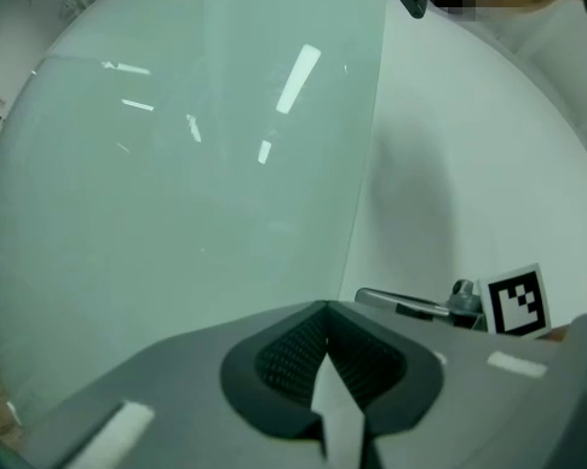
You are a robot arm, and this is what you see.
Question: For the log: distance between point column 423, row 328 and point column 272, row 319? [cm] Round it. Just the number.
Answer: 7

Question: How far away does point column 354, row 328 sit from the point where this was shot? [cm] Round it. Just the number.
Answer: 8

Question: Point column 179, row 82 to point column 354, row 328, how far? [cm] Round it. Just the number.
Answer: 57

Question: How far is it from point column 432, row 233 over to point column 270, row 340? [cm] Round it. Just the number.
Answer: 27

Question: Is point column 270, row 340 more than 15 cm from where the picture was taken?
Answer: No.

Question: For this photo, is point column 432, row 233 or point column 345, row 347 closer to the camera?
Answer: point column 345, row 347

Question: Is point column 179, row 82 or point column 423, row 328 the nearer one?
Answer: point column 423, row 328

Question: Please report the distance between the lens and point column 272, row 319. [cm] Round it. Just the number.
Answer: 9

